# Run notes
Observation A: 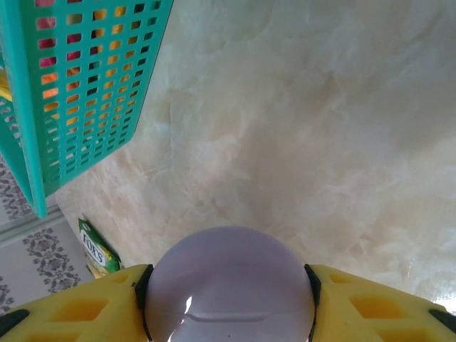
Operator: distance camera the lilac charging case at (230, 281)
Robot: ~7 cm
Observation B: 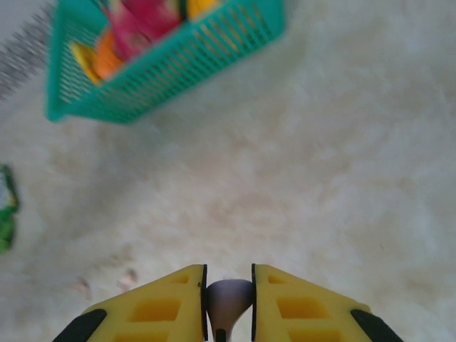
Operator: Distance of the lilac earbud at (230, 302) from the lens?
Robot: ~9 cm
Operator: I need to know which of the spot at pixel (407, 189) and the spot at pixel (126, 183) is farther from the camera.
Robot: the spot at pixel (126, 183)
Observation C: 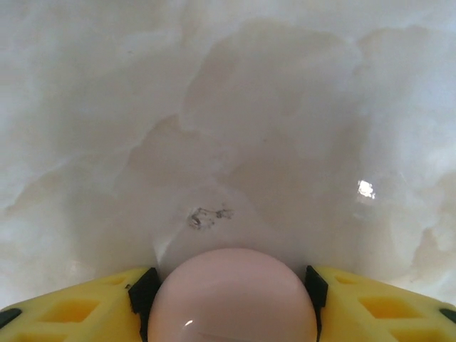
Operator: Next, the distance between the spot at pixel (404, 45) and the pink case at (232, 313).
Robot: ~8 cm
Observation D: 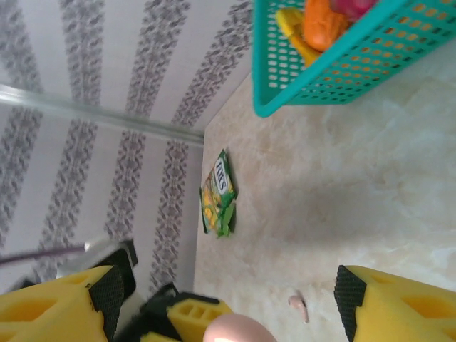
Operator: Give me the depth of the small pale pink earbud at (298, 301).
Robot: ~34 cm
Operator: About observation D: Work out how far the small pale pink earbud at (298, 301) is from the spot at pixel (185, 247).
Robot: ~51 cm
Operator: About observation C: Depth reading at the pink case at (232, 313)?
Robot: ~7 cm
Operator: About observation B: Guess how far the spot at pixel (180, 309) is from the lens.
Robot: ~6 cm
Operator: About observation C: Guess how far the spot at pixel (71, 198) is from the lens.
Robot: ~8 cm
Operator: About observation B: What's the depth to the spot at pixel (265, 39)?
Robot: ~34 cm
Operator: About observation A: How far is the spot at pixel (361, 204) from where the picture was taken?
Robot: ~14 cm
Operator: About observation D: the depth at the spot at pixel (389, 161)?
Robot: ~27 cm
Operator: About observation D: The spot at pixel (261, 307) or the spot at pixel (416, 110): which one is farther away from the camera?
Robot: the spot at pixel (261, 307)
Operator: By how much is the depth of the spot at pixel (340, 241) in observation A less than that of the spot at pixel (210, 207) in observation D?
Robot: 48 cm
